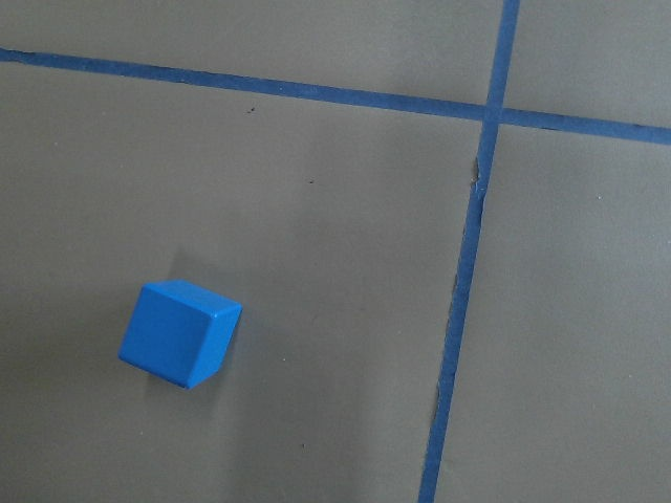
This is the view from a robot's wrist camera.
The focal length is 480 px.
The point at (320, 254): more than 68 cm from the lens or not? nope
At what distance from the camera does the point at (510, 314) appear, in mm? approx. 313 mm
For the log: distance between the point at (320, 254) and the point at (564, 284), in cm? approx. 15.9 cm
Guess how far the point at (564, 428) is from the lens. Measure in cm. approx. 30.8 cm
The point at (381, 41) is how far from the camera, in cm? approx. 32.4 cm
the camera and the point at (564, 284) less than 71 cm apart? yep
